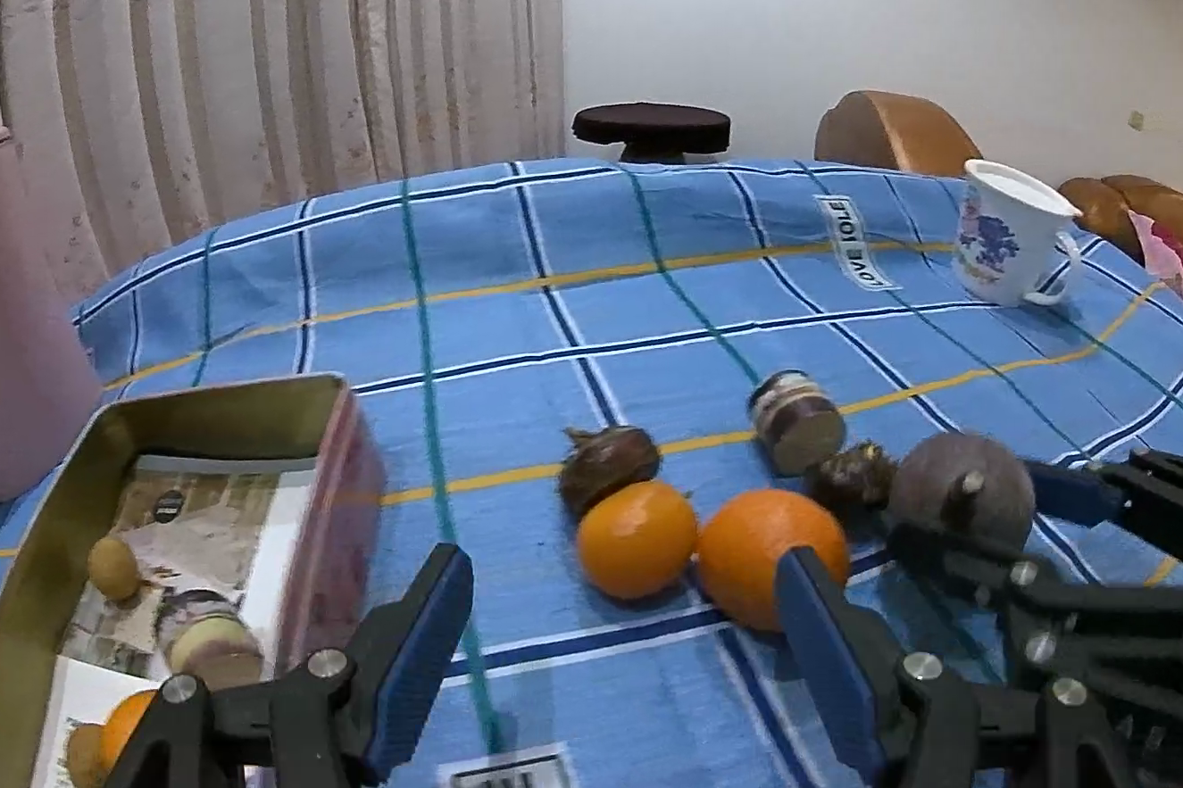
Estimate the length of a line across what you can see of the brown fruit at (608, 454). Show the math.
Actual size ≈ 3.6 cm
Edges: (558, 484), (647, 432)
Size in pixels = √((647 - 558)² + (484 - 432)²) = 103 px
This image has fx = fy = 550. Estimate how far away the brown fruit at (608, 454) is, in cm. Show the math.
Depth = focal length · actual size / size in pixels = 550 · 3.6 / 103 = 19.2 cm
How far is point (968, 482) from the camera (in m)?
0.125
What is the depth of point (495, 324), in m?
0.307
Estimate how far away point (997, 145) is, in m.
2.030
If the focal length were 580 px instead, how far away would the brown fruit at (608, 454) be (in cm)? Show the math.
Depth = focal length · actual size / size in pixels = 580 · 3.6 / 103 = 20.3 cm
